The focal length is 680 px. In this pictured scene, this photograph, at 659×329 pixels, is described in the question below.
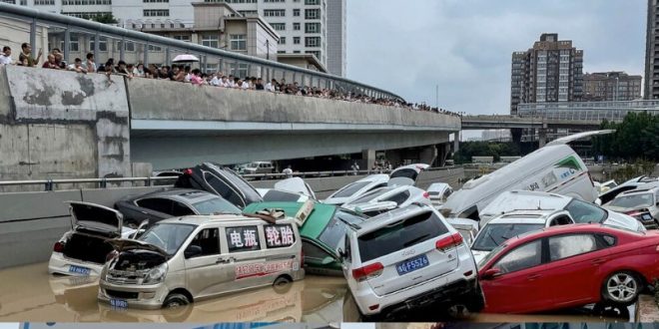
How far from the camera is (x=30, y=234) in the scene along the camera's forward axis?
15.1 m

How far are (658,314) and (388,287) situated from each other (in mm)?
3061

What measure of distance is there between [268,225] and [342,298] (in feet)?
5.95

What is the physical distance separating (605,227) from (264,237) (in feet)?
17.8

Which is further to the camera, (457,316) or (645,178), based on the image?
(645,178)

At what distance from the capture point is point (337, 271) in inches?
507

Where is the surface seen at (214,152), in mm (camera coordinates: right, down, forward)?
(-4343, -470, 25594)

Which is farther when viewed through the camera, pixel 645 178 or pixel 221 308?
pixel 645 178

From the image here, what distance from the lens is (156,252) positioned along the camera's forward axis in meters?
9.98

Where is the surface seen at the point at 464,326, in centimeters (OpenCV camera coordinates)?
(129, 154, 646)

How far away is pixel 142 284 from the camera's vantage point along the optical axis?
9828mm

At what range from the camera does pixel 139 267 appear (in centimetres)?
1001

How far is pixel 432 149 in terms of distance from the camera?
72.2m

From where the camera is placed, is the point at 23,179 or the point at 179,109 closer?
the point at 23,179

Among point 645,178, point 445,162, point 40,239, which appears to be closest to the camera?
point 40,239

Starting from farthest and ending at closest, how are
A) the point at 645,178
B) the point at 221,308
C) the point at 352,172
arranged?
the point at 352,172 > the point at 645,178 > the point at 221,308

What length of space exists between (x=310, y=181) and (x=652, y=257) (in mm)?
20661

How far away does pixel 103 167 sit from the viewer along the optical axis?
18203 millimetres

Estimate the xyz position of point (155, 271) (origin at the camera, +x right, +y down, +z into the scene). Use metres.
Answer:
(-2.53, 1.56, 9.86)

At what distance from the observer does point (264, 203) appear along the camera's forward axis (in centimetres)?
1453

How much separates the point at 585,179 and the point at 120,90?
14651mm

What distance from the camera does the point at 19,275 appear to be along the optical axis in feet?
45.1

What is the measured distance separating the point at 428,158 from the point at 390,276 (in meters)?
62.9
